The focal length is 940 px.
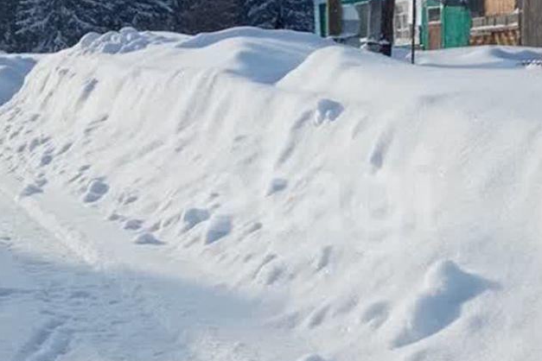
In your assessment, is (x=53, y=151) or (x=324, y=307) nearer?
(x=324, y=307)

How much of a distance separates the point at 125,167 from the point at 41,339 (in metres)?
4.15

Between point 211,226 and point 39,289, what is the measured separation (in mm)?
1249

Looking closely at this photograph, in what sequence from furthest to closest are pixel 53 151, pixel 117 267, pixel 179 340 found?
pixel 53 151, pixel 117 267, pixel 179 340

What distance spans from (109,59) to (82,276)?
811 cm

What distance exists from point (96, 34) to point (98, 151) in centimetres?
844

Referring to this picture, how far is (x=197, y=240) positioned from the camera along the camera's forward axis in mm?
6242

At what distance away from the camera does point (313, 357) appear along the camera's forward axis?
4.17 metres

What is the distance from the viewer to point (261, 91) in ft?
26.0

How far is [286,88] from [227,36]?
19.8 feet

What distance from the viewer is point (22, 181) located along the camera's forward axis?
946 cm

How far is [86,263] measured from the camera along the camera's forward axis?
609 centimetres

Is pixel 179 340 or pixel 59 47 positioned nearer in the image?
pixel 179 340

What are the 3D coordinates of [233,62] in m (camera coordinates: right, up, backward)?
(-0.38, 1.23, -9.79)

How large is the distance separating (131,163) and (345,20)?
23976mm

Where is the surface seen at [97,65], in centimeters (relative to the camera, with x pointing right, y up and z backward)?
(-238, 158, -1300)

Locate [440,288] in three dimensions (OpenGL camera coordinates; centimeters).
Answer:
(75, -48, -408)

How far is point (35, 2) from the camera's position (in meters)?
45.5

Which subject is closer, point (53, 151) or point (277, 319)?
point (277, 319)

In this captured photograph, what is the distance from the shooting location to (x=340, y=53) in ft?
27.9

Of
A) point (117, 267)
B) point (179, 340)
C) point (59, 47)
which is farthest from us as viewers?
point (59, 47)

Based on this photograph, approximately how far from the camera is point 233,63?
975cm

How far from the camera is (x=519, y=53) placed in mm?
17445
